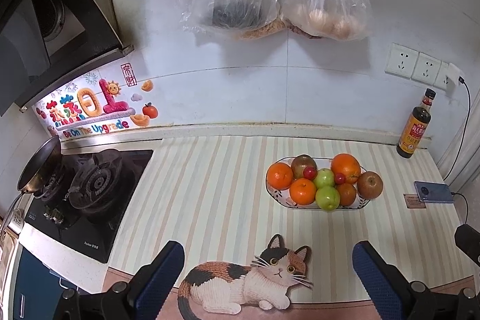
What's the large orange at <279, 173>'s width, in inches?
The large orange at <279, 173> has a width of 2.4 in.
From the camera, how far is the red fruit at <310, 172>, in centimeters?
The estimated depth of the red fruit at <310, 172> from the camera is 47.0 cm.
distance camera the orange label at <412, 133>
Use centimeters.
Seen from the camera, the orange label at <412, 133> lies at a depth of 51.5 cm.
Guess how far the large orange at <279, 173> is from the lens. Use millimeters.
Looking through the camera, the large orange at <279, 173> is about 477 mm away.
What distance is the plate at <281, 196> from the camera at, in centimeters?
The plate at <281, 196> lies at roughly 49.8 cm from the camera.
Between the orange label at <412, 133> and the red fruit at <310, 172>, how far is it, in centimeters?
The real-world distance between the red fruit at <310, 172> and the orange label at <412, 133> is approximately 37.0 cm.
